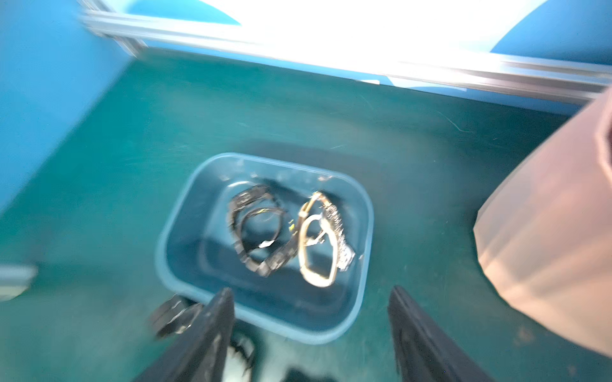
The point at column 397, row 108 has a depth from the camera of 37.2 cm.
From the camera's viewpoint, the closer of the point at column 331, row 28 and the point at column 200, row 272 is the point at column 200, row 272.
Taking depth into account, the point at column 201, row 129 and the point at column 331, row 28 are 28.9 cm apart.
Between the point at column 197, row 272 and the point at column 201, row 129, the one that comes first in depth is the point at column 197, row 272.
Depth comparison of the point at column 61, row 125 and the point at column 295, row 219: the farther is the point at column 61, row 125.
